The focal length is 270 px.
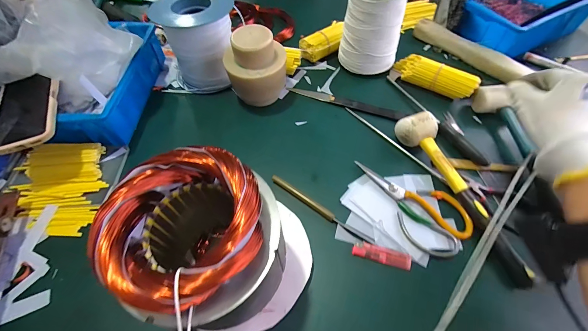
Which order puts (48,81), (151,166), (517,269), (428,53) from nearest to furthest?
(151,166) < (517,269) < (48,81) < (428,53)

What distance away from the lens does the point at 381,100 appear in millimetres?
536

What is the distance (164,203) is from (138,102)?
1.167ft

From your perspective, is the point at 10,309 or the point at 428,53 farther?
the point at 428,53

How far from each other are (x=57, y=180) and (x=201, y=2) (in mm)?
404

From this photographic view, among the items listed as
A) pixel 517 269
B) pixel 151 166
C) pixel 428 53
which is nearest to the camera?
pixel 151 166

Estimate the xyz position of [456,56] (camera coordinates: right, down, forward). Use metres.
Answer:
(0.359, -0.240, 0.603)

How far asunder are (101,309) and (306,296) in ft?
0.896

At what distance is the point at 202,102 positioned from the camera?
560 millimetres

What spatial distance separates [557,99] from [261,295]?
0.381m

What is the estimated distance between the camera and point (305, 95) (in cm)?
55.8

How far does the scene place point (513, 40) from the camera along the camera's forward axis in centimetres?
54.2

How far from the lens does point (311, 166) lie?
47.6cm

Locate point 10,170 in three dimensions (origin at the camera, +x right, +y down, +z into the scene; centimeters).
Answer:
(-48.5, 0.9, 46.7)

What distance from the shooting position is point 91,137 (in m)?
0.471

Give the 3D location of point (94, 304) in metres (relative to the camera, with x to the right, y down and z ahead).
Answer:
(-0.266, 0.186, 0.365)

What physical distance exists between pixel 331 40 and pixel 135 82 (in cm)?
40.7

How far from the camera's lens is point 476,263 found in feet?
1.081

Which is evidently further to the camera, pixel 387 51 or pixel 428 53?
pixel 428 53

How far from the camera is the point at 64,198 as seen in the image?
17.22 inches

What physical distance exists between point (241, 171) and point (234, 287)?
0.101m

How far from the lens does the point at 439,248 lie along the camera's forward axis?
381 mm

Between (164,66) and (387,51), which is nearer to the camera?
(387,51)
